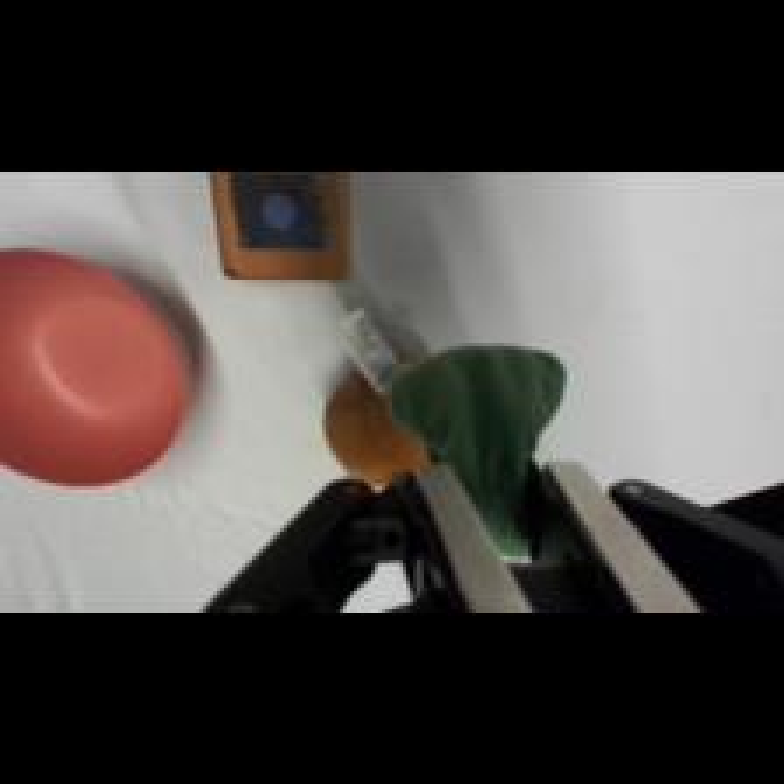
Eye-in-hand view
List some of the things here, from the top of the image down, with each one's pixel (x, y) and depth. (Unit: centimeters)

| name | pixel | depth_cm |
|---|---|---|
| brown wooden box | [330, 264] | 29.4 |
| red bowl | [92, 379] | 34.8 |
| orange round object | [362, 435] | 30.0 |

